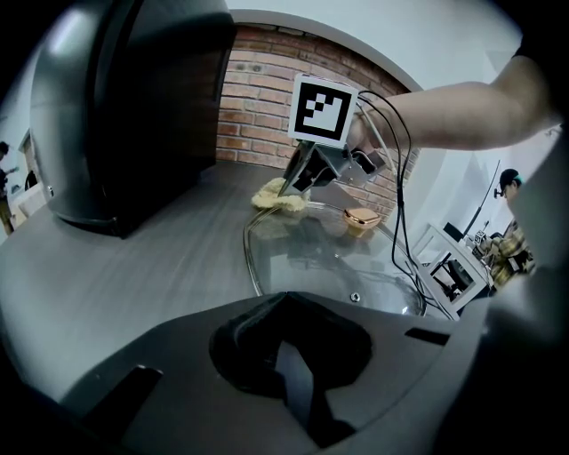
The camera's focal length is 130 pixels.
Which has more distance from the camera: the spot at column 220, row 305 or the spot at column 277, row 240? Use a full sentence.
Comparing the spot at column 220, row 305 and the spot at column 277, row 240, the more distant object is the spot at column 277, row 240.

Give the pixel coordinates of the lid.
column 338, row 266

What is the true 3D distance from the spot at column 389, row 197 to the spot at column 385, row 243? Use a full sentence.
The segment joining the spot at column 389, row 197 and the spot at column 385, row 243 has a length of 764 mm.

